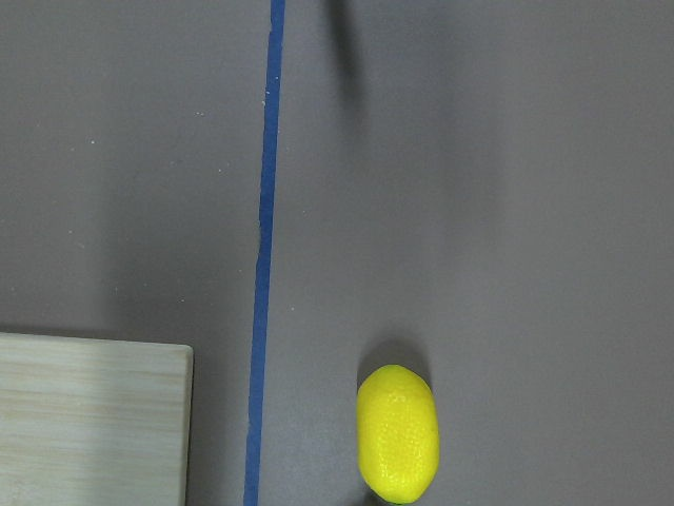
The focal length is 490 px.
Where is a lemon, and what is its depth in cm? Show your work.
Location: (398, 432)
Edges: (357, 435), (438, 433)
Span in the image = √((438 − 357)² + (435 − 433)²) = 81 px
Physical span ≈ 5.1 cm
Depth = focal length × physical span ÷ span in the image = 490 × 5.1 ÷ 81 = 30.9 cm
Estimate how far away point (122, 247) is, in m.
0.345
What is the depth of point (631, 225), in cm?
34.7
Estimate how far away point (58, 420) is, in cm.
33.3
